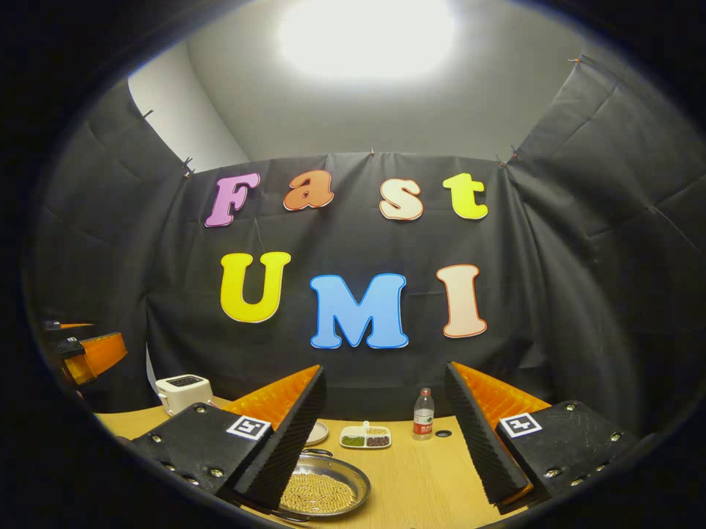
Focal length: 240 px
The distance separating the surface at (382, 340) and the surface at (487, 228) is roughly 701 mm.
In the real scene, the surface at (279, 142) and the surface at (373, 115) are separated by 1325 mm, point to point.
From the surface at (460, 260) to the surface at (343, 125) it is 2452 mm.
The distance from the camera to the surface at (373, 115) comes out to 2152 mm.
